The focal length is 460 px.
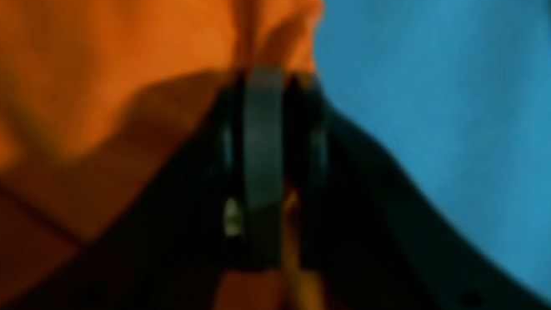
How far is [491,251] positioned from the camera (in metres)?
0.156

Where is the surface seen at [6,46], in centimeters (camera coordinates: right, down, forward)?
(-6.9, -2.8, 11.7)

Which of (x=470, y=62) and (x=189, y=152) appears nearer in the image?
(x=189, y=152)

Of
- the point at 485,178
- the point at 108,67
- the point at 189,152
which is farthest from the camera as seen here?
the point at 485,178

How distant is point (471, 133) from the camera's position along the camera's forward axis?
14.2 centimetres

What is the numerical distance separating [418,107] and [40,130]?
105 mm

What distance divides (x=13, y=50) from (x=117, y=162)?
4.1 cm

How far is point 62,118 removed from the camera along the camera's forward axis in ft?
0.370

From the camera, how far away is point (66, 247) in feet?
0.393

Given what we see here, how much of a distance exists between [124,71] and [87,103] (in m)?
0.012

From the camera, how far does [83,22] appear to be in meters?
0.115

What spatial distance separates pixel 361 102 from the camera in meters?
0.134

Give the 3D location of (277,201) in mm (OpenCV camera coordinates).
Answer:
(0, 9, 95)

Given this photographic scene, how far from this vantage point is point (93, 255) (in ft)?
0.215

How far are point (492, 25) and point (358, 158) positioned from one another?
0.261ft

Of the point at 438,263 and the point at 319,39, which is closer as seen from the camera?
the point at 438,263

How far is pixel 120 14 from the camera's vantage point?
113 mm

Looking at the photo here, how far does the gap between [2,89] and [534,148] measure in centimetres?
15.7

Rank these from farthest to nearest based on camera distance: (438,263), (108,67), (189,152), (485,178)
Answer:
(485,178)
(108,67)
(189,152)
(438,263)

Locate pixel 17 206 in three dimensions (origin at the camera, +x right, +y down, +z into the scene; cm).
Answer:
(-6.4, 1.3, 11.6)

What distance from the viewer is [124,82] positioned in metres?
0.109

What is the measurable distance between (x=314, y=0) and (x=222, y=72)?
31 mm

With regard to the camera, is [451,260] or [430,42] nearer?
[451,260]
